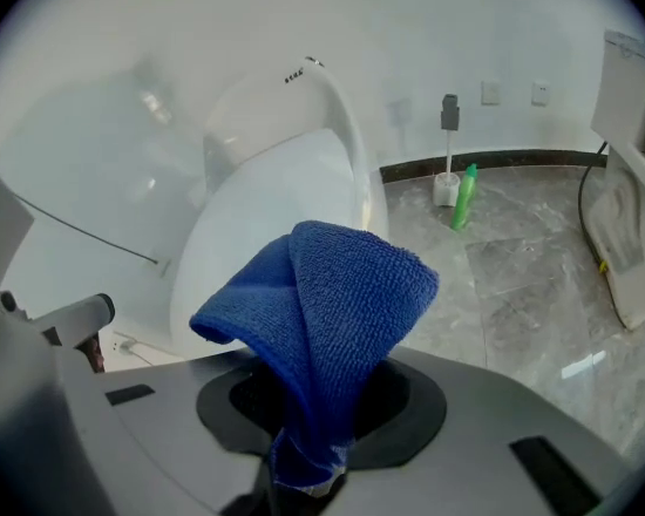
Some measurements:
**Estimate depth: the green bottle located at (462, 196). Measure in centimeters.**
approximately 43.2 cm

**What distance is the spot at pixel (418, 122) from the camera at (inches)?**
approximately 21.0 in

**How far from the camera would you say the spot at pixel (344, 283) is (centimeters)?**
approximately 7.7 cm

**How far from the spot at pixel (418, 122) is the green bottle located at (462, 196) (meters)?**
approximately 0.360 m

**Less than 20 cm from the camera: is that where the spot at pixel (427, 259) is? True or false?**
false

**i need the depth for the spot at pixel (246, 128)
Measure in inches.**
approximately 14.6 in

